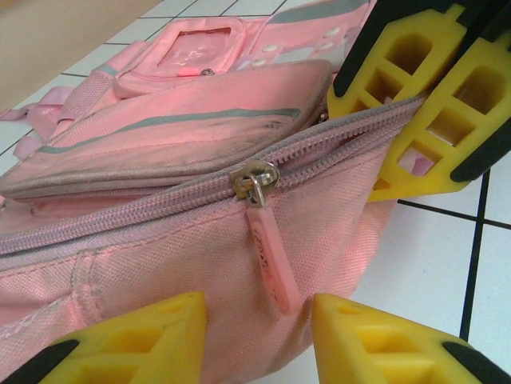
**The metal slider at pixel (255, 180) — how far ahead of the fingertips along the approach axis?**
~7 millimeters.

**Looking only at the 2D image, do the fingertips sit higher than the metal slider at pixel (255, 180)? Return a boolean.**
False.

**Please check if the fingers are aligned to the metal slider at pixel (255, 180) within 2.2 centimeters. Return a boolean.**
False

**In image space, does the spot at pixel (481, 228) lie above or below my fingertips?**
Above.

